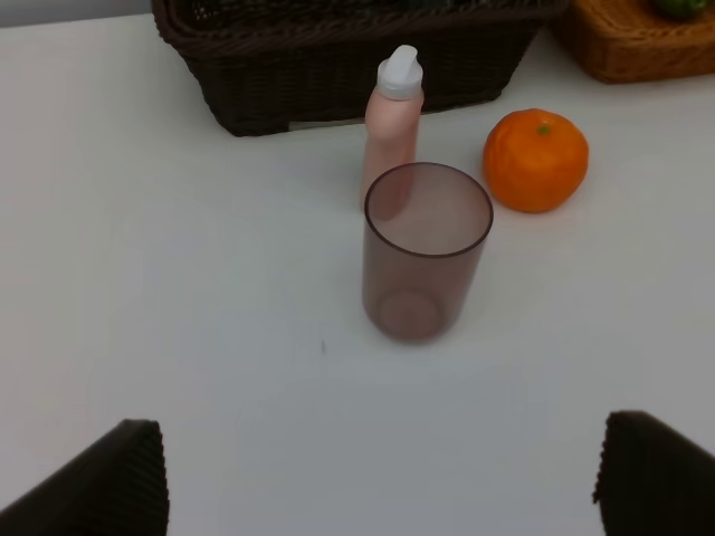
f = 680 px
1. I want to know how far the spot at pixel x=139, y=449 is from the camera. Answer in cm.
About 11.0cm.
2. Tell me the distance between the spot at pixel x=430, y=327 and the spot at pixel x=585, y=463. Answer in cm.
About 11.5cm.
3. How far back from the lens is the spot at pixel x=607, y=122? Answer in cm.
Estimated at 55.4cm.
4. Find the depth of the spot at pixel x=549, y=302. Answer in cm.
Looks like 44.8cm.
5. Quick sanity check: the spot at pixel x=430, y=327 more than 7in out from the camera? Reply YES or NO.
YES
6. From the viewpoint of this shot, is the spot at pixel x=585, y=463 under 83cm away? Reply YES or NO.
YES
